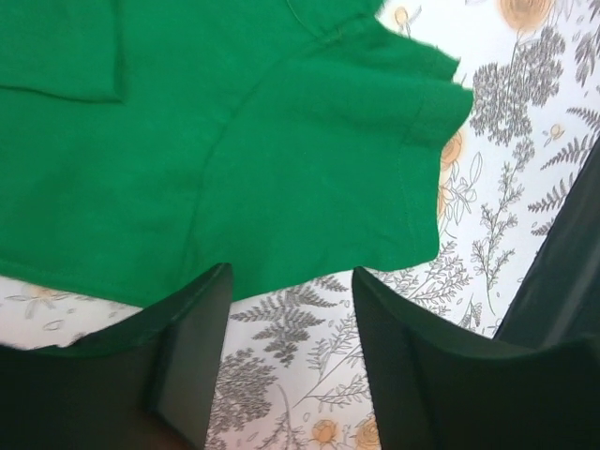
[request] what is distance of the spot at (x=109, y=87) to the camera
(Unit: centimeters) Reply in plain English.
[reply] About 17.7cm.
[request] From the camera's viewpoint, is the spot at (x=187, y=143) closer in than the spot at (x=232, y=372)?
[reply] yes
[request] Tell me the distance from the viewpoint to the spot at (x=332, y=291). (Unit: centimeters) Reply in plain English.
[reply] Its depth is about 24.0cm.
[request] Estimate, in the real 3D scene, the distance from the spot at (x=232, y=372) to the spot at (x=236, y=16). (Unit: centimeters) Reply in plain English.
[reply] About 20.7cm, straight-line.
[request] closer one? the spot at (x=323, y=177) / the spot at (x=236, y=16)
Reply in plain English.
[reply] The spot at (x=236, y=16), by the look of it.
